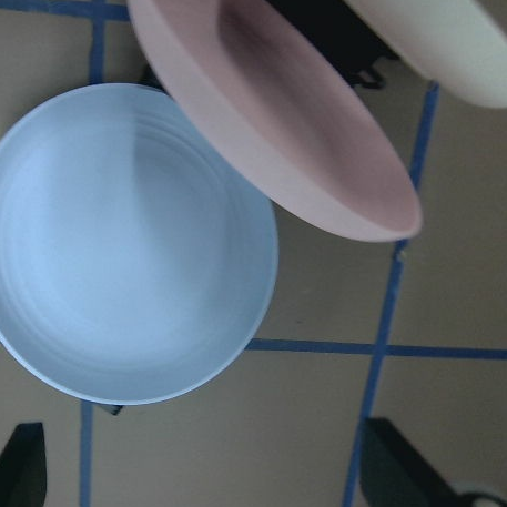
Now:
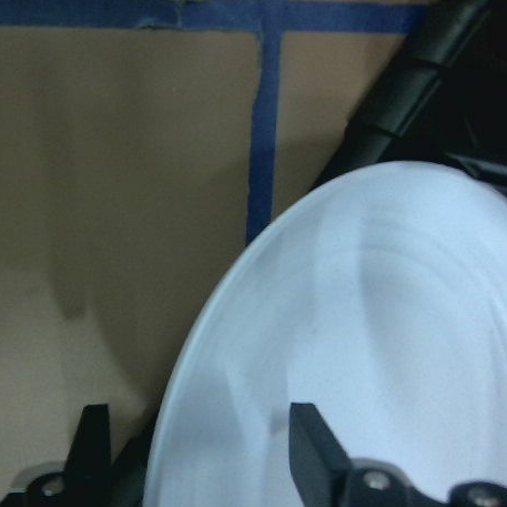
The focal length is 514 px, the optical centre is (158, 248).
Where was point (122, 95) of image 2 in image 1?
[16, 45]
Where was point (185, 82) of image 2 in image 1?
[50, 41]
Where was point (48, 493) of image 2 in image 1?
on the gripper
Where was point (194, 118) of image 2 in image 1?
[55, 61]
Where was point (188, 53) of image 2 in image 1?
[52, 27]
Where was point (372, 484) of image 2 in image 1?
on the gripper
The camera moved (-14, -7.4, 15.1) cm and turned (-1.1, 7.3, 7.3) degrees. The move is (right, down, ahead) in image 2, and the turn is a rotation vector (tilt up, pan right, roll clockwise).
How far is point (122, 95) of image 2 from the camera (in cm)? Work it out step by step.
Same point in image 1: (16, 45)
Lens distortion: small
Without the rotation = (16, 45) rotated by (1.1, -7.3, -7.3) degrees = (-86, 48)
Parallax in x = -86 - 122 = -208 px
Pixels from centre = -86 - 158 = -244 px
Depth = (focal length * move right - pixels from centre * move ahead) / parallax = (514 * (-14) - (-244) * 15.1) / (-208) = (-7196 - (-3684.4)) / (-208) = -3511.6 / (-208) = 16.9 cm
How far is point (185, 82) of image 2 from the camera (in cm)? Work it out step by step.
Same point in image 1: (50, 41)
Lens distortion: small
Without the rotation = (50, 41) rotated by (1.1, -7.3, -7.3) degrees = (-49, 41)
Parallax in x = -49 - 185 = -234 px
Pixels from centre = -49 - 158 = -207 px
Depth = (focal length * move right - pixels from centre * move ahead) / parallax = (514 * (-14) - (-207) * 15.1) / (-234) = (-7196 - (-3125.7)) / (-234) = -4070.3 / (-234) = 17.4 cm
